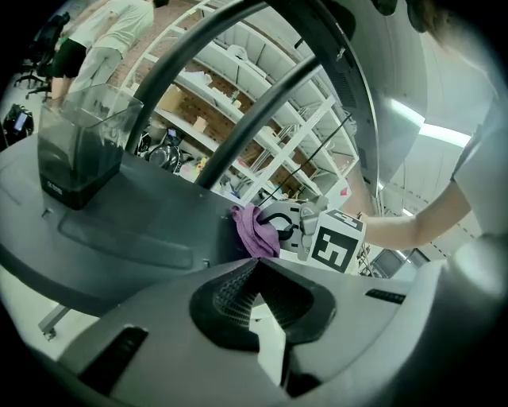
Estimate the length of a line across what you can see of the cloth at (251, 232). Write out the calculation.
Actual size ≈ 7.0 cm
Edge pixels: (239, 238), (271, 224)
Apparent size = √((271 - 239)² + (238 - 224)²) = 35 px
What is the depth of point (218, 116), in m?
1.517
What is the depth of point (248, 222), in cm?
22.3
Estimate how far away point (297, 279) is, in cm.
6.7
